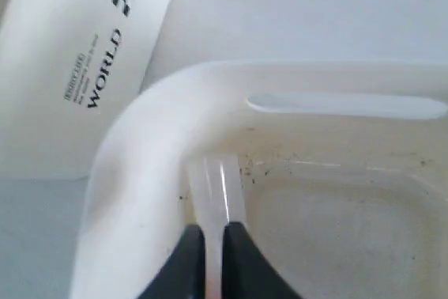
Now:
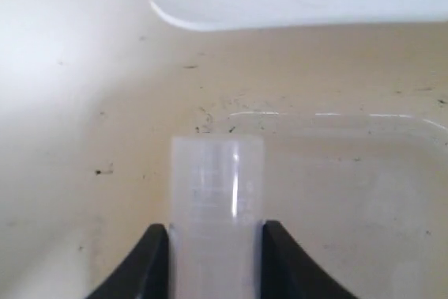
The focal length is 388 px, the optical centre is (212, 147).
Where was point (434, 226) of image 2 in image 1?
[417, 254]
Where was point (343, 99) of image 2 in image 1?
[352, 155]
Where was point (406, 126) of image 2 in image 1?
[398, 178]
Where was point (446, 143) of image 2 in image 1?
[427, 193]
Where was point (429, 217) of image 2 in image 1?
[414, 247]
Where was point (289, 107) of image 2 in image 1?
[312, 157]
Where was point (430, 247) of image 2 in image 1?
[414, 270]
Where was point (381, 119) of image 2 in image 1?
[380, 171]
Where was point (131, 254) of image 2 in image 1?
on the gripper
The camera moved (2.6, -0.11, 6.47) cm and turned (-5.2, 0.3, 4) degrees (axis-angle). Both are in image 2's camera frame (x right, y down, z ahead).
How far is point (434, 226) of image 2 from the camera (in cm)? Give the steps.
In image 1: (417, 254)
Lens distortion: small
With the camera's turn undone = (417, 254) rotated by (5.2, -0.3, -4) degrees = (416, 203)
Disparity in y = 203 - 226 = -23 px
Pixels from centre = 203 - 147 = 56 px
Depth = (focal length · move down - pixels from centre · move ahead) / disparity = (388 · (-0.11) - 56 · 6.47) / (-23) = (-42.68 - 362.32) / (-23) = -405 / (-23) = 17.6 cm
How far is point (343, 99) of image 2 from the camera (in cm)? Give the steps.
In image 1: (352, 155)
Lens distortion: small
With the camera's turn undone = (352, 155) rotated by (5.2, -0.3, -4) degrees = (349, 110)
Disparity in y = 110 - 99 = 11 px
Pixels from centre = 110 - 147 = -37 px
Depth = (focal length · move down - pixels from centre · move ahead) / disparity = (388 · (-0.11) - (-37) · 6.47) / 11 = (-42.68 - (-239.39)) / 11 = 196.71 / 11 = 17.9 cm
